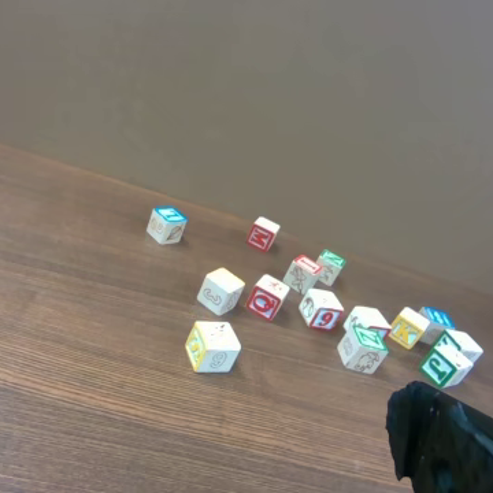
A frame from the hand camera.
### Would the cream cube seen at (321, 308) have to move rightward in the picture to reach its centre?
no

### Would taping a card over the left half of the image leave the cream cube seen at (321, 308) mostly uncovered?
yes

